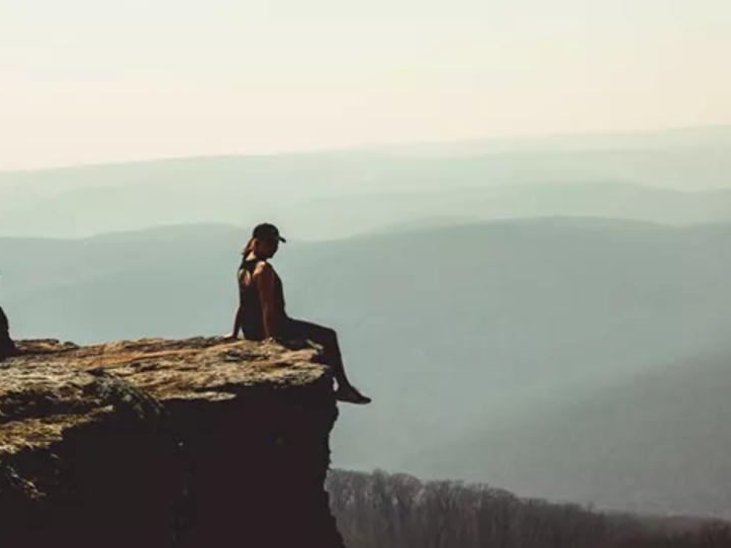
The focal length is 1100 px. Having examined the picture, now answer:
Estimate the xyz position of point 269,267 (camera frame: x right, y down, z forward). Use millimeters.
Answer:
(-2172, -148, 24947)

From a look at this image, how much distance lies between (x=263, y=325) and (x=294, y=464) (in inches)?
187

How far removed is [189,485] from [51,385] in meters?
4.68

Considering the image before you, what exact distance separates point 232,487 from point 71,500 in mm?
7244

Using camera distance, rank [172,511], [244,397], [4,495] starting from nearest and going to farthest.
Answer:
1. [4,495]
2. [172,511]
3. [244,397]

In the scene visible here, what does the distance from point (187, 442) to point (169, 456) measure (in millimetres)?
2019

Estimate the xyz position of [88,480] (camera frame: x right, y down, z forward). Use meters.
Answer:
(-3.51, 2.62, 13.99)

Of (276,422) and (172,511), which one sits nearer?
(172,511)

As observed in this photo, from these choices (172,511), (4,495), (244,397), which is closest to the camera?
(4,495)

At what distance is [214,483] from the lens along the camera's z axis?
20.0 metres

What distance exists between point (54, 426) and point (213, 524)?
6.70 m

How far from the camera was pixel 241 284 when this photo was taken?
2592 centimetres

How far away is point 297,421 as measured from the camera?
2184cm

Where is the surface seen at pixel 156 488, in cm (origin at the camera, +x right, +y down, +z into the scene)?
(-308, 316, 1624)

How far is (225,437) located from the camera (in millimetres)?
20295

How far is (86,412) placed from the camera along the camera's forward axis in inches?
569

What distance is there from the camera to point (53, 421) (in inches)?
546

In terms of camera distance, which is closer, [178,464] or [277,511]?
[178,464]

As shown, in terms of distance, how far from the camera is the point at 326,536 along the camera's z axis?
74.3 feet

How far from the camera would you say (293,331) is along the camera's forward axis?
25.7 metres

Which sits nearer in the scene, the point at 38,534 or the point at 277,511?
the point at 38,534

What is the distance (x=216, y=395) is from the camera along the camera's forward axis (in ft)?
65.3

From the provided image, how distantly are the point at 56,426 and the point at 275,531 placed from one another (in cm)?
850
